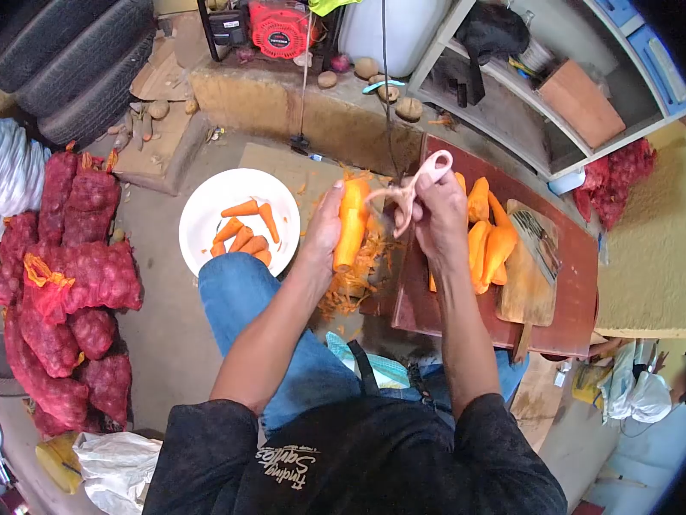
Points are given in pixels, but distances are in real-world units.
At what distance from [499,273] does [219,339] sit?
569 millimetres

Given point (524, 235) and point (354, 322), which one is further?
point (354, 322)

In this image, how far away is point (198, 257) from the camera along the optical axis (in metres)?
0.722

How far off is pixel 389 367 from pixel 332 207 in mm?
405

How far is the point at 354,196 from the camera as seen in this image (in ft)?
1.233

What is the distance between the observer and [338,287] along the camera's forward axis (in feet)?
2.870

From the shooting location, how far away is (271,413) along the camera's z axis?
1.211 ft

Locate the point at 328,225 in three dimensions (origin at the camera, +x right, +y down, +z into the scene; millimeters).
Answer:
(-20, -43, 353)

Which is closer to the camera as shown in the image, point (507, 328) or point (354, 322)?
point (507, 328)

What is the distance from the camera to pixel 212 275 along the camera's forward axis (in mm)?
376

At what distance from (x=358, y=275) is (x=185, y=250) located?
1.833 ft

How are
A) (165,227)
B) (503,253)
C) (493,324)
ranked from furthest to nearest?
(165,227) > (493,324) > (503,253)

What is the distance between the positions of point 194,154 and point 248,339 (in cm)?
83.9

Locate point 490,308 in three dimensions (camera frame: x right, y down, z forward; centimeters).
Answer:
(34.0, 11.3, 52.8)

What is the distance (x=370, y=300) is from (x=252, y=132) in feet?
2.532

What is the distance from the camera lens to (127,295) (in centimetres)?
65.5

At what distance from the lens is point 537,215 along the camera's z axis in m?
0.547

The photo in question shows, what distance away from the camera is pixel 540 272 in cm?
53.4

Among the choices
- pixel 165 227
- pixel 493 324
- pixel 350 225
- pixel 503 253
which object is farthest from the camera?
pixel 165 227

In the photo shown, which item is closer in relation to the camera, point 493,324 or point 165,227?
point 493,324

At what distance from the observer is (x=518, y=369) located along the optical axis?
49.6cm

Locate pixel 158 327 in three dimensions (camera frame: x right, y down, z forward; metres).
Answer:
(-0.677, 0.252, 0.769)

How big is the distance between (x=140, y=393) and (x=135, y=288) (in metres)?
0.436
